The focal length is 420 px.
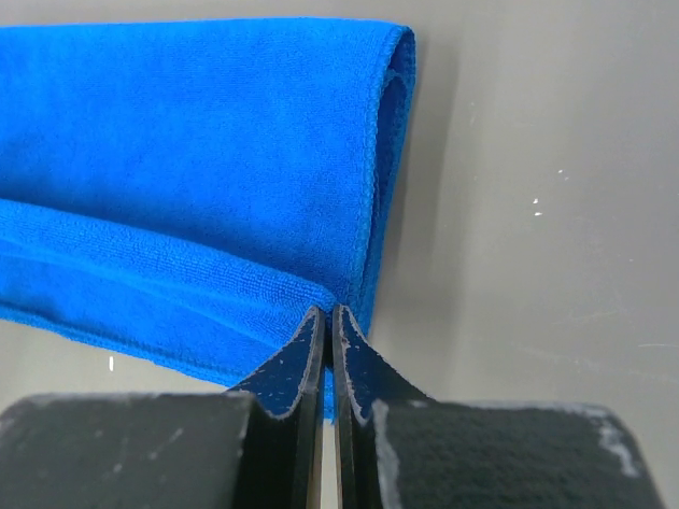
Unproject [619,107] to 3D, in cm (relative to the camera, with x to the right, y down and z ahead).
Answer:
(10.9, -5.8, 16.3)

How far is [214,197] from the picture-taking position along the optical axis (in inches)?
7.56

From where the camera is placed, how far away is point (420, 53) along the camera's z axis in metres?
0.19

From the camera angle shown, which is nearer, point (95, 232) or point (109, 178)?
point (95, 232)

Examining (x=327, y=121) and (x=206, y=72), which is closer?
(x=327, y=121)

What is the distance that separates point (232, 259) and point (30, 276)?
6.84 inches

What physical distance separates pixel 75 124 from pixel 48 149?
2.4 cm

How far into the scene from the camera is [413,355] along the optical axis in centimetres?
18.9

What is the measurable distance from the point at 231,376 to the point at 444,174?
5.43 inches

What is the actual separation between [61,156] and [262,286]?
0.523ft

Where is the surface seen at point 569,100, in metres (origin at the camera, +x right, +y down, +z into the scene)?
(0.093, -0.062, 0.169)

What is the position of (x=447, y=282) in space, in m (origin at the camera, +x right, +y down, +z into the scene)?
(0.047, 0.012, 0.184)

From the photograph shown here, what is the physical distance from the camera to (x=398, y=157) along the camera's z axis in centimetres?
18.7

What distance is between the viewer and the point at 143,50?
209mm

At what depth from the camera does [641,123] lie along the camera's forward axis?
0.16 m

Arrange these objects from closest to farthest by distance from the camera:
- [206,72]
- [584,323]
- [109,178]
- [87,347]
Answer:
1. [584,323]
2. [206,72]
3. [109,178]
4. [87,347]

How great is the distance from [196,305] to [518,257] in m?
0.14

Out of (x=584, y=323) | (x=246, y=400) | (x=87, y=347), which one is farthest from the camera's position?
(x=87, y=347)

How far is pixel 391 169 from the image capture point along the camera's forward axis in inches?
7.29

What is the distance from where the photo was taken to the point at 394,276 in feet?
0.63

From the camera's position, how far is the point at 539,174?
172 millimetres

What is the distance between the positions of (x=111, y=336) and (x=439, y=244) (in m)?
0.19

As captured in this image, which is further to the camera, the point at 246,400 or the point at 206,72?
the point at 206,72
